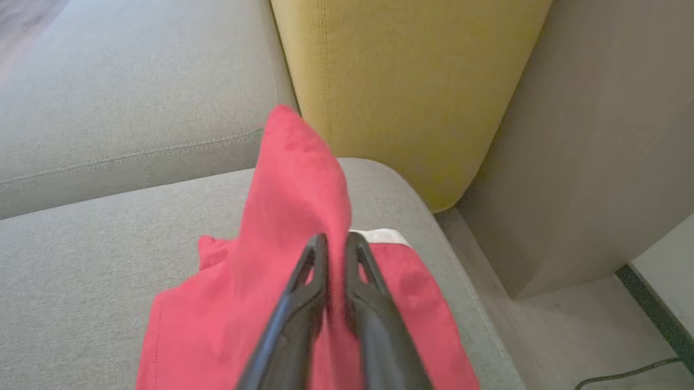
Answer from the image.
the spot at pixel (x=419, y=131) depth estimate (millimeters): 470
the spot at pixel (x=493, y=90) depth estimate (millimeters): 449
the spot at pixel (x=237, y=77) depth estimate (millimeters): 539
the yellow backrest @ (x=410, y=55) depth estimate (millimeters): 384
